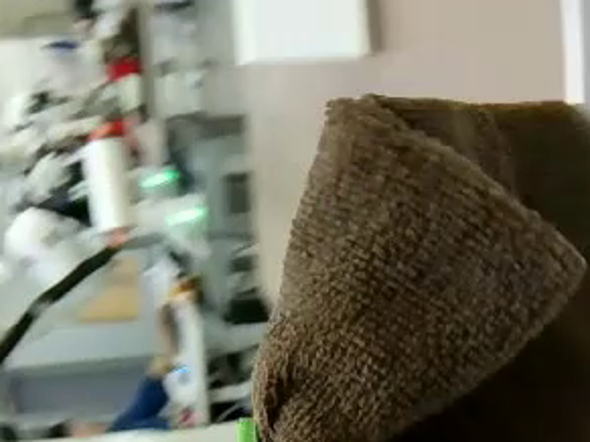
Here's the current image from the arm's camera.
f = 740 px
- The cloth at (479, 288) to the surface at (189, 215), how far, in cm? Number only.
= 221.6
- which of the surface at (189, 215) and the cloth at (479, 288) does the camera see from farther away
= surface at (189, 215)
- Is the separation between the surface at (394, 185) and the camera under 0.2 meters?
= yes
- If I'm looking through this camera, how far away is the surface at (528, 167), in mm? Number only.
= 137
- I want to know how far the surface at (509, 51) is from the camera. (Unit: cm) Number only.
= 40.5
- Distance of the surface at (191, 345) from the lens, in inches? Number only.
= 98.1
